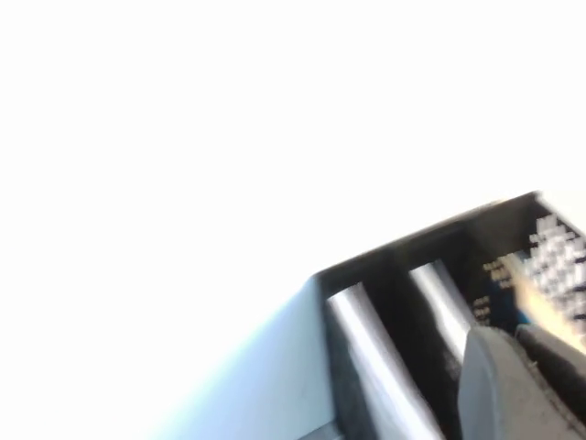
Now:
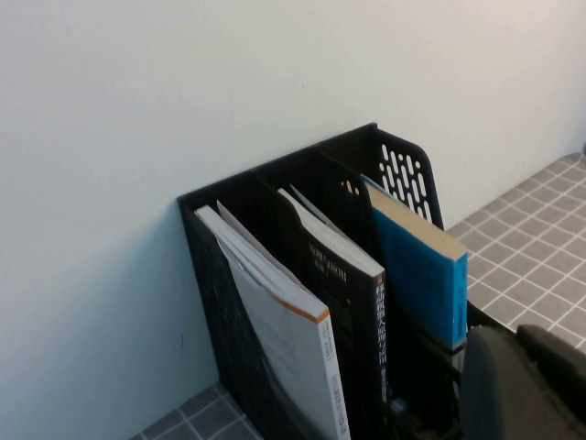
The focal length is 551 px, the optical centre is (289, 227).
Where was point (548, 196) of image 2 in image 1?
out of view
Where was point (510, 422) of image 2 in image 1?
on the gripper
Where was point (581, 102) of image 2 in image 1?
out of view
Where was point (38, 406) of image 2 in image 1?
out of view
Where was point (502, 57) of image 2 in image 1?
out of view
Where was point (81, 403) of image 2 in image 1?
out of view
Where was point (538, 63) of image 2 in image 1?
out of view
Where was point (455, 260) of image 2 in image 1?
out of view
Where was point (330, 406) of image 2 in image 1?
out of view
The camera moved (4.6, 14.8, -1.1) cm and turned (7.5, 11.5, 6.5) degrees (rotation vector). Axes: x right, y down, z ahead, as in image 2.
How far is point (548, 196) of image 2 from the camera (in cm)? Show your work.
Match in image 1: out of view, so can't triangulate
Depth by eye ≈ 96.3 cm
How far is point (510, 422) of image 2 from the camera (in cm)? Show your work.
Match in image 1: it moves with the camera, so can't triangulate
Depth by eye ≈ 7.5 cm
